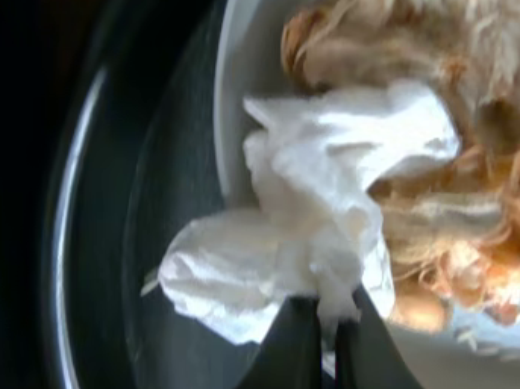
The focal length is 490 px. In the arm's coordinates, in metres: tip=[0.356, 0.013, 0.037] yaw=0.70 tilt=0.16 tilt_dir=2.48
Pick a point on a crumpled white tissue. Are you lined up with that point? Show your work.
Crumpled white tissue: pixel (310, 209)
Where the gripper would land: (334, 209)
Error right in the image ≈ -0.004 m
Error up in the image ≈ 0.017 m
Image right, in the arm's axes = (cos(yaw), sin(yaw)) = (cos(0.70), sin(0.70)) = (0.765, 0.644)
Image up, in the arm's axes = (-sin(yaw), cos(yaw)) = (-0.644, 0.765)
Move = error right × image right + error up × image up = -0.004 × (0.765, 0.644) + 0.017 × (-0.644, 0.765) = (-0.014, 0.010) m
Goal = tip + move = (0.356, 0.013) + (-0.014, 0.010) = (0.342, 0.023) m
Length of the move = √((-0.014)² + 0.010²) = 0.017 m
Lined up (within 0.02 m)? 0.017 < 0.02, so yes
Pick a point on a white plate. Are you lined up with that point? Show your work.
White plate: pixel (253, 20)
Where the gripper would land: (334, 209)
Error right in the image ≈ -0.017 m
Error up in the image ≈ 0.051 m
Image right, in the arm's axes = (cos(yaw), sin(yaw)) = (cos(0.70), sin(0.70)) = (0.765, 0.644)
Image up, in the arm's axes = (-sin(yaw), cos(yaw)) = (-0.644, 0.765)
Move = error right × image right + error up × image up = -0.017 × (0.765, 0.644) + 0.051 × (-0.644, 0.765) = (-0.046, 0.028) m
Goal = tip + move = (0.356, 0.013) + (-0.046, 0.028) = (0.310, 0.041) m
Length of the move = √((-0.046)² + 0.028²) = 0.054 m
Lined up (within 0.02 m)? 0.054 ≥ 0.02, so no
